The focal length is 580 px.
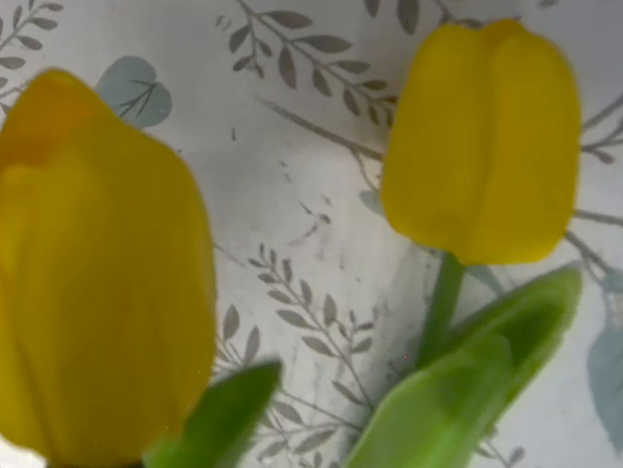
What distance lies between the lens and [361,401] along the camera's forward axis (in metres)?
0.16

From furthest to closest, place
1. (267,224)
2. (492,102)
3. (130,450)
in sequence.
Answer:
(267,224) → (492,102) → (130,450)

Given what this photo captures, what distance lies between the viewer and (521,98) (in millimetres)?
113

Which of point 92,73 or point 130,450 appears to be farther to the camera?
point 92,73

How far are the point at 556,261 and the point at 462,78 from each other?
5.9cm

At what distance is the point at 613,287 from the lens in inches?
6.38

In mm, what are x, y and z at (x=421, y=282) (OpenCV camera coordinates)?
(22, 9, 156)

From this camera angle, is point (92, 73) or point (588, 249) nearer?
point (92, 73)

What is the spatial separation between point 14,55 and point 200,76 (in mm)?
47

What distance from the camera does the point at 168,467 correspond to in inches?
3.38

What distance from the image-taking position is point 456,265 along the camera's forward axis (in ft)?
0.51

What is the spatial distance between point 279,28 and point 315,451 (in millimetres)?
98

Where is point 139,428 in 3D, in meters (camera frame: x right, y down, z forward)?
(-0.021, 0.022, 0.072)

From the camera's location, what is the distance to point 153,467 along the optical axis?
0.09m

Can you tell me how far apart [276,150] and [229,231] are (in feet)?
0.07

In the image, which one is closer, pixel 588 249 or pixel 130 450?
pixel 130 450

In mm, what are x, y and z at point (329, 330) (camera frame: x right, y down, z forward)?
(2, 21, 156)

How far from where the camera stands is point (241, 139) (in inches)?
5.56

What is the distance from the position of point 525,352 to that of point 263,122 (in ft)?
0.23

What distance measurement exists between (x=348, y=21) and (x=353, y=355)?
7.4 centimetres

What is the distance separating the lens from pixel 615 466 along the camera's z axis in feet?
0.57

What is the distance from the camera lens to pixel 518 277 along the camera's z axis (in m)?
0.16

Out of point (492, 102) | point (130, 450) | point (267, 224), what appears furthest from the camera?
point (267, 224)
